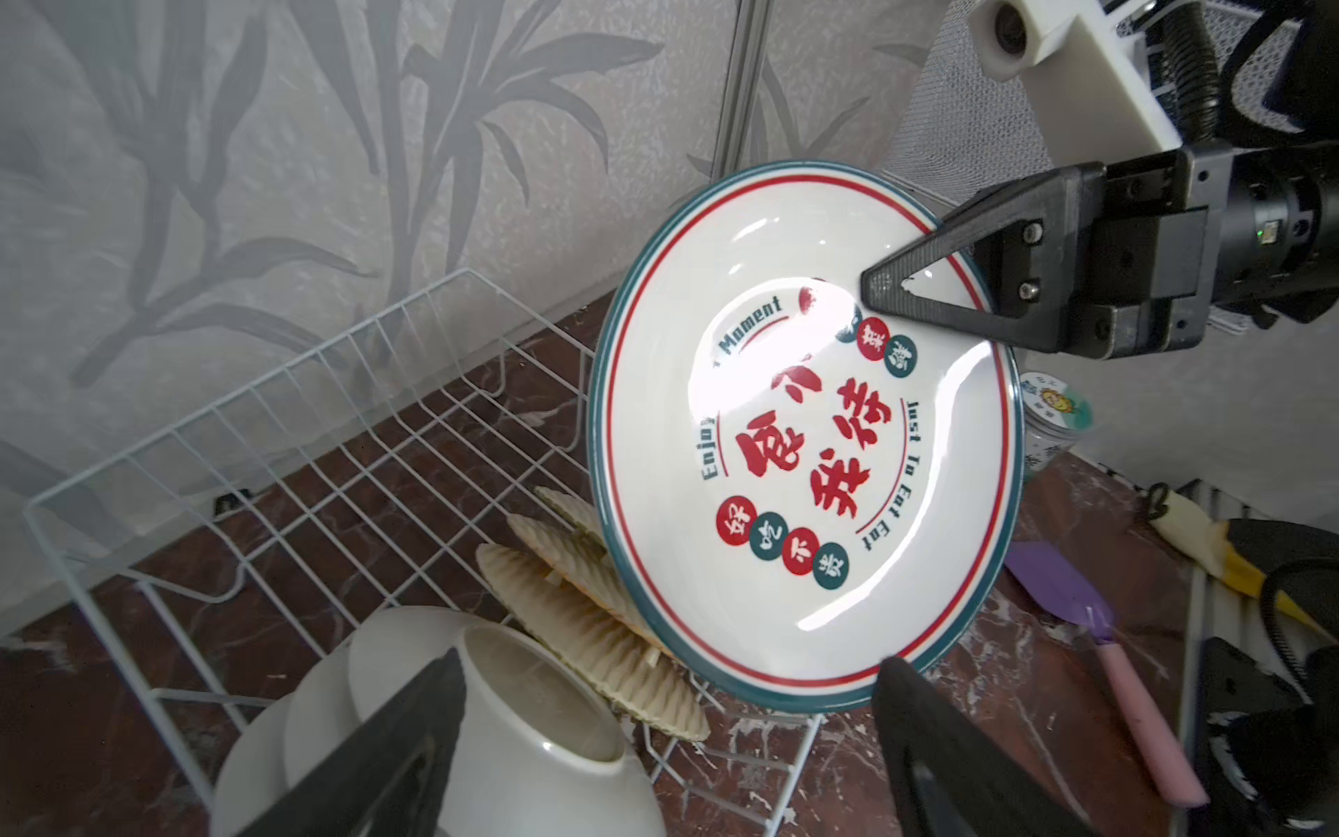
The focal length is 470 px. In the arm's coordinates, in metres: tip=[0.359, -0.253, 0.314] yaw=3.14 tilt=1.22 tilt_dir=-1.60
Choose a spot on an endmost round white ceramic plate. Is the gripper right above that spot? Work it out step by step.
Endmost round white ceramic plate: at (806, 440)
Where the gripper would land: (638, 805)
Gap right in the image ≈ 0.063 m
Gap up in the image ≈ 0.102 m
Image right, in the arm's axes = (cos(yaw), sin(yaw)) = (cos(3.14), sin(3.14)) = (-1.000, 0.002)
Image up, in the arm's axes = (-sin(yaw), cos(yaw)) = (-0.002, -1.000)
Move = gap right · image right + gap up · image up = 0.063 · (-1.000, 0.002) + 0.102 · (-0.002, -1.000) = (-0.063, -0.102) m
Goal = tip + move = (0.359, -0.253) + (-0.063, -0.102) = (0.296, -0.355) m
Distance to move = √((-0.063)² + (-0.102)²) = 0.120 m
Lined up (within 0.02 m)? 0.120 ≥ 0.02, so no
